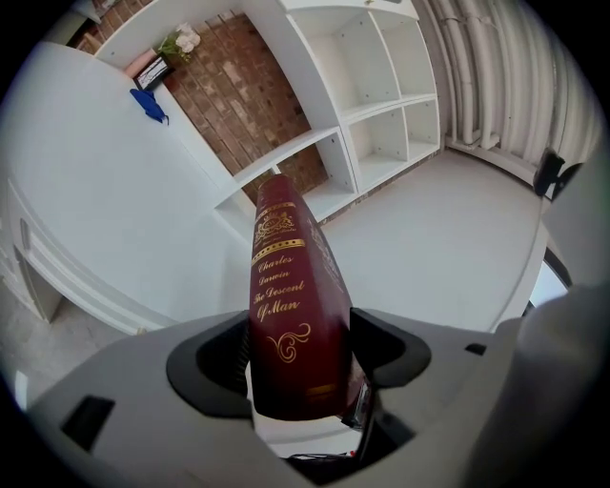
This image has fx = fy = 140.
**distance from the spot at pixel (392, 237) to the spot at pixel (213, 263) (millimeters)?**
784 mm

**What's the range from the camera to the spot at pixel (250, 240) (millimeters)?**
530 mm

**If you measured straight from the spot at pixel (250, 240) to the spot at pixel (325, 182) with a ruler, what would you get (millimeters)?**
446 mm

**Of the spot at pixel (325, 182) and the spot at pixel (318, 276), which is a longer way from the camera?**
the spot at pixel (325, 182)

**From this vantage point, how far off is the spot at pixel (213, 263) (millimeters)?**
296 mm

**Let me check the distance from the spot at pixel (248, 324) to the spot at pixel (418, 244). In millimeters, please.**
797 mm

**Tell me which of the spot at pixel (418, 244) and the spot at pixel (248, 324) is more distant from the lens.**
the spot at pixel (418, 244)

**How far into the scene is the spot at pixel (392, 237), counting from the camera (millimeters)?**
691 mm

